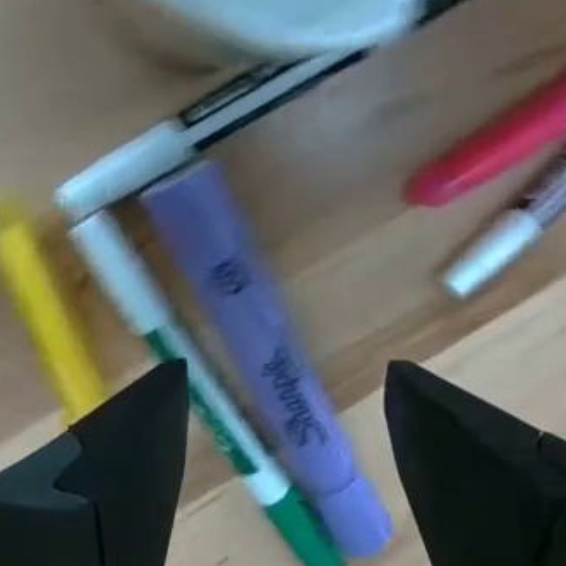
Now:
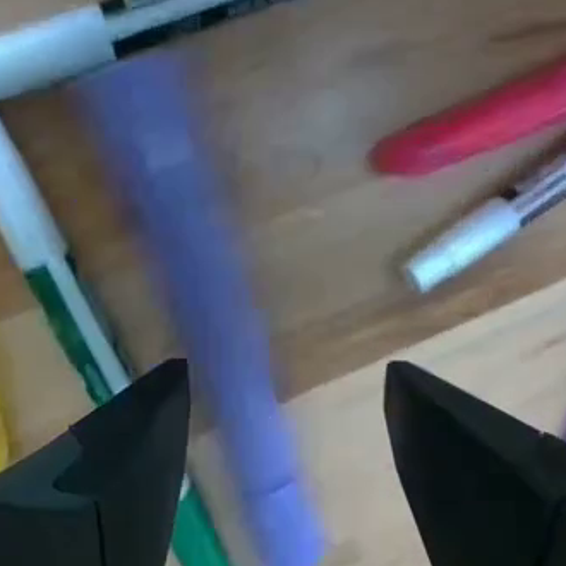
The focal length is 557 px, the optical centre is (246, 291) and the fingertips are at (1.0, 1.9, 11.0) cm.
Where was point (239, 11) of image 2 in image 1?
[279, 103]
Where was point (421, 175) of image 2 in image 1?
[444, 203]
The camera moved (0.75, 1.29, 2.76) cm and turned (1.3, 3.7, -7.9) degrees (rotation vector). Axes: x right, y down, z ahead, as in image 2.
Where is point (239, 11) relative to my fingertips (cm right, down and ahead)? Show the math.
In image 1: (279, 103)
Lens distortion: small
With the camera's turn undone = (279, 103) rotated by (-1.3, -3.7, 7.9) degrees = (267, 121)
Parallax in y = 121 − 11 = 110 px
Pixels from centre = 121 − 291 = -170 px
Depth = (focal length × move down − pixels from centre × move ahead) ÷ parallax = (557 × 1.29 − (-170) × 2.76) ÷ 110 = (718.53 − (-469.2)) ÷ 110 = 1187.73 ÷ 110 = 10.8 cm
Right of the camera = (x − centre x) × depth ÷ focal length = (239 − 246) × 10.8 ÷ 557 = -0.1 cm
Down from the camera = (y − centre y) × depth ÷ focal length = (11 − 291) × 10.8 ÷ 557 = -5.4 cm
Offset = (right, down, depth) − fingertips = (-0.1, -5.4, 10.8) − (1.0, 1.9, 11.0) = (-1.1, -7.3, -0.2) cm
Would closing now pinch that exact spot? no
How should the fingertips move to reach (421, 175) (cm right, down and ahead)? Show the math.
In image 1: (444, 203)
Lens distortion: small
With the camera's turn undone = (444, 203) rotated by (-1.3, -3.7, 7.9) degrees = (413, 242)
Parallax in y = 242 − 175 = 67 px
Pixels from centre = 242 − 291 = -49 px
Depth = (focal length × move down − pixels from centre × move ahead) ÷ parallax = (557 × 1.29 − (-49) × 2.76) ÷ 67 = (718.53 − (-135.24)) ÷ 67 = 853.77 ÷ 67 = 12.7 cm
Right of the camera = (x − centre x) × depth ÷ focal length = (421 − 246) × 12.7 ÷ 557 = 4.0 cm
Down from the camera = (y − centre y) × depth ÷ focal length = (175 − 291) × 12.7 ÷ 557 = -2.6 cm
Offset = (right, down, depth) − fingertips = (4.0, -2.6, 12.7) − (1.0, 1.9, 11.0) = (3.0, -4.5, 1.7) cm
Would closing now pinch that exact spot? no
